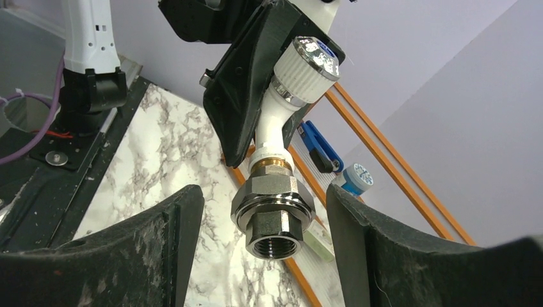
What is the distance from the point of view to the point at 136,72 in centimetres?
71.8

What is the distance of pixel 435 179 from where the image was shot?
2.424ft

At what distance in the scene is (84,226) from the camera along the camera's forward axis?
0.422 m

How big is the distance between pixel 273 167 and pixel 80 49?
1.365ft

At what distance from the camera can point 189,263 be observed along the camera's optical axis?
0.410 ft

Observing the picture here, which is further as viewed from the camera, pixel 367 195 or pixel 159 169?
pixel 367 195

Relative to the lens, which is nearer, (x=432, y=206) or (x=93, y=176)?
(x=93, y=176)

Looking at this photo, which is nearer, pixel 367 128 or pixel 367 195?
pixel 367 128

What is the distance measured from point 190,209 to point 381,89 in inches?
33.92

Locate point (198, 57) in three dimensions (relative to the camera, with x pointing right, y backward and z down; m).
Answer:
(-0.201, -0.744, -0.262)

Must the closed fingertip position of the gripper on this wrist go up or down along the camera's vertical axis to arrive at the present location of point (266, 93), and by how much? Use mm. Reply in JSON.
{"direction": "up", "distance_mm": 61}

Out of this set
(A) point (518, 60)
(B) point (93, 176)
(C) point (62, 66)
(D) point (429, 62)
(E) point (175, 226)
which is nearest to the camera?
(E) point (175, 226)

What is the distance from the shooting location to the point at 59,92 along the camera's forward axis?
41.0 centimetres

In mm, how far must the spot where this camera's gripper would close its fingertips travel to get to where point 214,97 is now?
105

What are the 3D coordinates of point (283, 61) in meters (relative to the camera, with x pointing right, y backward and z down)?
(0.006, -0.171, -0.058)

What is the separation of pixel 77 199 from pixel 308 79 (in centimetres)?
45.2

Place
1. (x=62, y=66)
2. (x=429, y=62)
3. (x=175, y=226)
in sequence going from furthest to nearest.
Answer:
(x=429, y=62), (x=62, y=66), (x=175, y=226)

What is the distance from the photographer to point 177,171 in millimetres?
595

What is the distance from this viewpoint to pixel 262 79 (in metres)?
0.191

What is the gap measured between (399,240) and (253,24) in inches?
7.00

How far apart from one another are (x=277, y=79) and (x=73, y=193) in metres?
0.435

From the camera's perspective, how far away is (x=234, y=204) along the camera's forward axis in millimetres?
138

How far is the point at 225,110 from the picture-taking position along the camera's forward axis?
210mm

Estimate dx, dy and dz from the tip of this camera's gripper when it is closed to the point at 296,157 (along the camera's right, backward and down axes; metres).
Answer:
(0.055, -0.453, -0.014)

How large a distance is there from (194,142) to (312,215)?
1.940ft

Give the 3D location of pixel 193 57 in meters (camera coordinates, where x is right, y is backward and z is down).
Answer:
(-0.215, -0.749, -0.265)

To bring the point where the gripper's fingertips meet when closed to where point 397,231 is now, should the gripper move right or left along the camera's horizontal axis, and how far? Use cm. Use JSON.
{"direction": "right", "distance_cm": 4.3}
